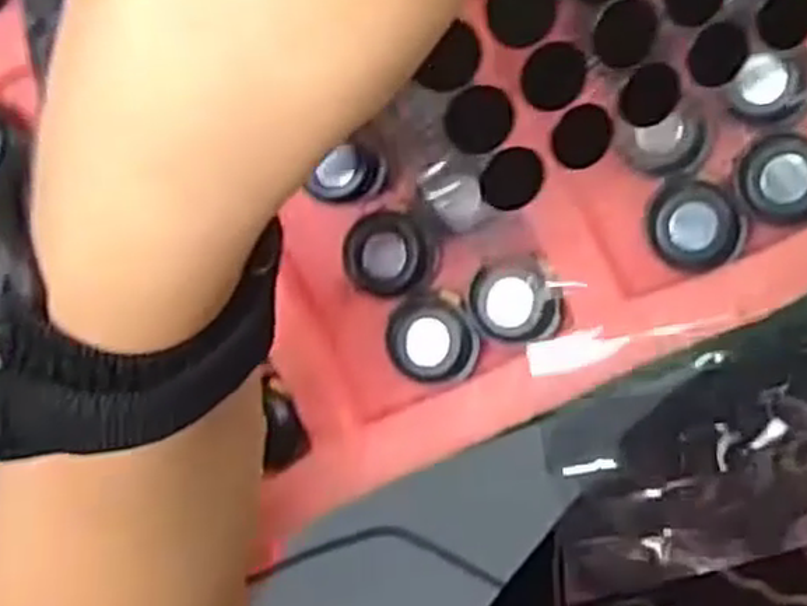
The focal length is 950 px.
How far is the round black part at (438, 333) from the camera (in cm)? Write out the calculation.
Edge pixels: (385, 340), (478, 340)
True size ≈ 3.0 cm
Size in the image = 478 - 385 = 93 px
Distance from the camera = focal length · true size / size in the image = 950 · 3.0 / 93 = 30.6 cm
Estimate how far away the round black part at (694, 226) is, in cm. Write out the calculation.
Edge pixels: (647, 227), (742, 227)
True size ≈ 2.9 cm
Size in the image = 742 - 647 = 95 px
Distance from the camera = focal length · true size / size in the image = 950 · 2.9 / 95 = 29.0 cm
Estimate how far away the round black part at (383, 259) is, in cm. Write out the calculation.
Edge pixels: (343, 254), (434, 254)
True size ≈ 2.9 cm
Size in the image = 434 - 343 = 91 px
Distance from the camera = focal length · true size / size in the image = 950 · 2.9 / 91 = 30.3 cm
